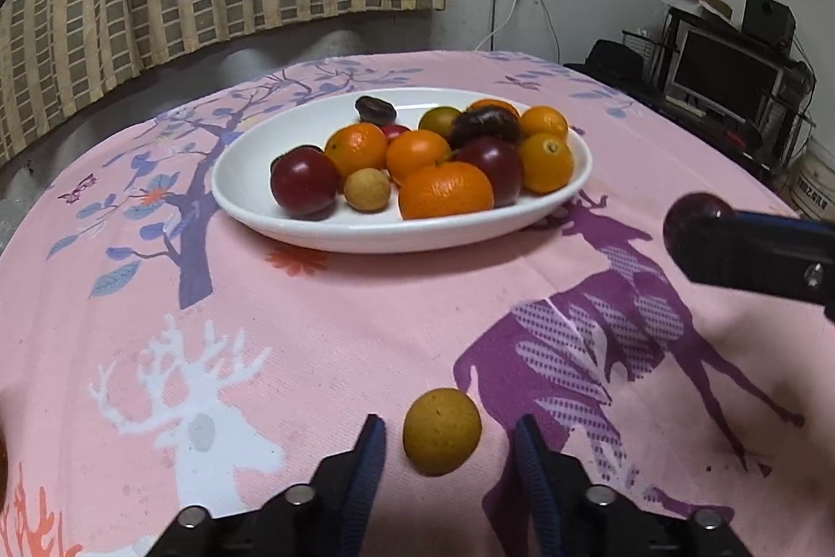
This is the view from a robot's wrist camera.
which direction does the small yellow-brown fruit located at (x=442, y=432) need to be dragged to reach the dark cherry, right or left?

right

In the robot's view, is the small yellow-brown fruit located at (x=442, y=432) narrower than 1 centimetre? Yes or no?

no

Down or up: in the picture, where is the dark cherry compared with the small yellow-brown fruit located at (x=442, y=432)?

up

